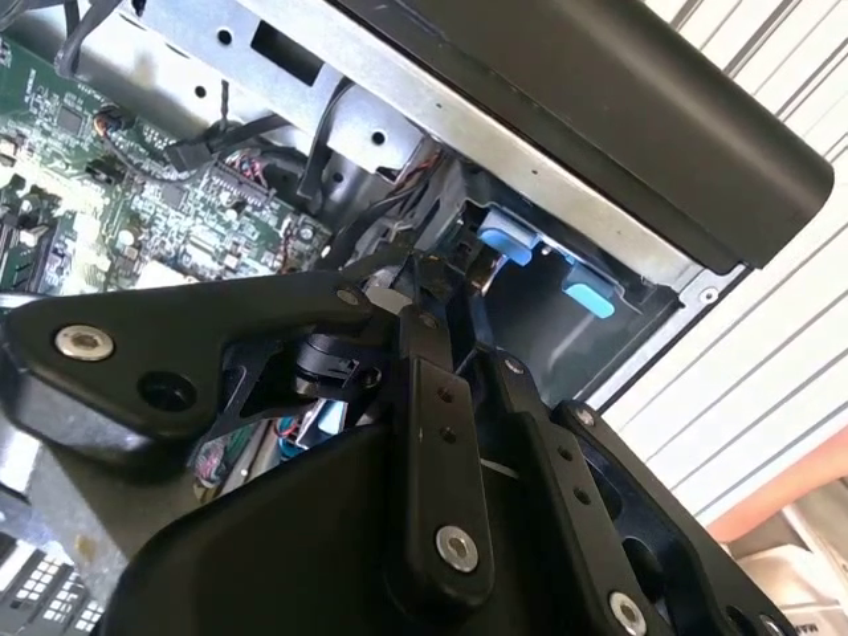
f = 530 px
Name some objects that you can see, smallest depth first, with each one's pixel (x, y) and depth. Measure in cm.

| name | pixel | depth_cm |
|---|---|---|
| blue plastic latch | [506, 236] | 14.7 |
| blue plastic latch | [588, 289] | 15.1 |
| black cable | [319, 154] | 19.5 |
| black cable | [235, 139] | 25.4 |
| black cable | [286, 159] | 26.6 |
| black cable | [115, 150] | 27.3 |
| green circuit board | [74, 219] | 29.2 |

